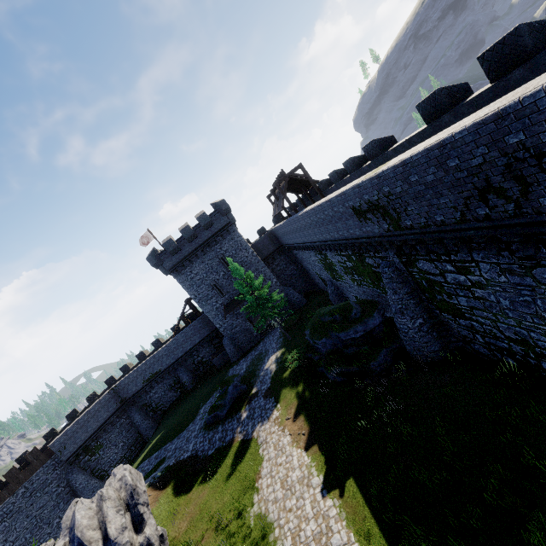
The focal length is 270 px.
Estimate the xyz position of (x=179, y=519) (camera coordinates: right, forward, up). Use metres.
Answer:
(-5.61, 16.41, -14.84)

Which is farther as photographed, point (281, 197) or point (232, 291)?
point (232, 291)

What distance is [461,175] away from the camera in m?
6.81

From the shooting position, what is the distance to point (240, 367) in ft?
104

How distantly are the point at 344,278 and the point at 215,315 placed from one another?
1804 cm

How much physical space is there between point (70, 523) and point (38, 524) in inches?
1083

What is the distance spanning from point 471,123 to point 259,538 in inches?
688

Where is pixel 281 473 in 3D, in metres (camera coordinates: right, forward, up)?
(0.44, 14.97, -10.97)

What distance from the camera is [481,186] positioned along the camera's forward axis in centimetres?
657

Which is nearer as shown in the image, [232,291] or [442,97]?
[442,97]

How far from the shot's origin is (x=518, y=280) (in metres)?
8.22

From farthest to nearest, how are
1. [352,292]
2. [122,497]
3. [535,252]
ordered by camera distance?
[352,292], [122,497], [535,252]

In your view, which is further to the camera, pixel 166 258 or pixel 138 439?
pixel 138 439

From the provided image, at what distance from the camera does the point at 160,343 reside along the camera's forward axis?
1638 inches

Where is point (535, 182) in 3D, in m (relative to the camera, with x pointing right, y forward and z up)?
(5.30, 5.51, 1.83)

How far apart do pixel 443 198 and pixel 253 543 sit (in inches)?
642

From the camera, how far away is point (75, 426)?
33188 millimetres

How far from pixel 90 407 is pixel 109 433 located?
4.31 m

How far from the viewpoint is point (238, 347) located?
35438 mm

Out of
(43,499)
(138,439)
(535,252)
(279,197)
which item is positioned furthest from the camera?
(138,439)

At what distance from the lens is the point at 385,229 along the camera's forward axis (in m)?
11.7

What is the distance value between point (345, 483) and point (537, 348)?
9.50 m

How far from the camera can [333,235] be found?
694 inches
